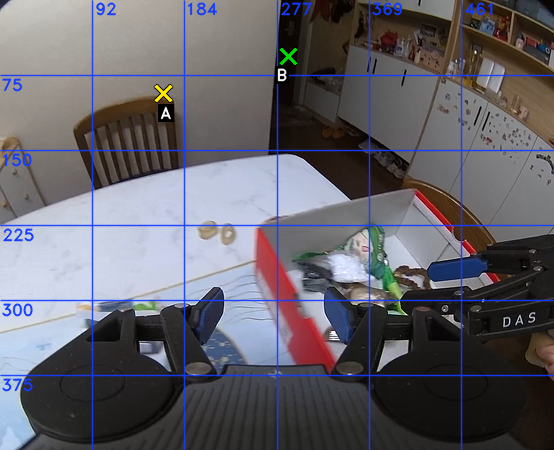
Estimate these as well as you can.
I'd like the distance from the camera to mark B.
About 2.518 m
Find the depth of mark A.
About 0.957 m
